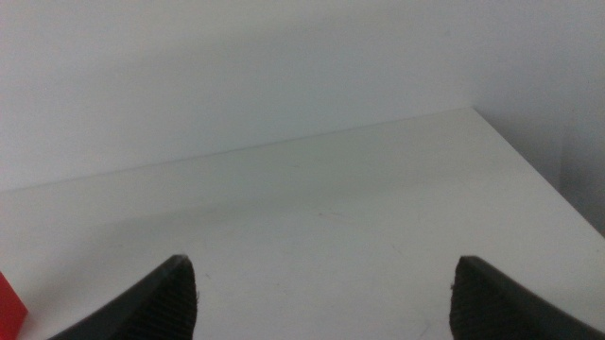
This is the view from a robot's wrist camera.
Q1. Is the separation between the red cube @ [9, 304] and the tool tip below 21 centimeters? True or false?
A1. False

